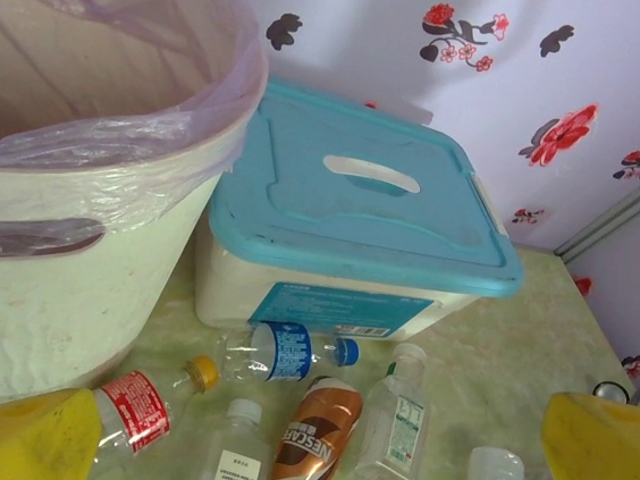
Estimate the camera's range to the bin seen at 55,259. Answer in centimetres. Somewhere near 18 centimetres.
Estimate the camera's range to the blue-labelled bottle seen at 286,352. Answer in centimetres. Somewhere near 43 centimetres.
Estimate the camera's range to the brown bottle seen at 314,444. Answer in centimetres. Somewhere near 38 centimetres.
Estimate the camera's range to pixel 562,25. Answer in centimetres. Somewhere near 53 centimetres.
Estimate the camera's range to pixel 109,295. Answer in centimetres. Somewhere near 24 centimetres.
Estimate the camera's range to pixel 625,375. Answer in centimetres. Somewhere near 76 centimetres.
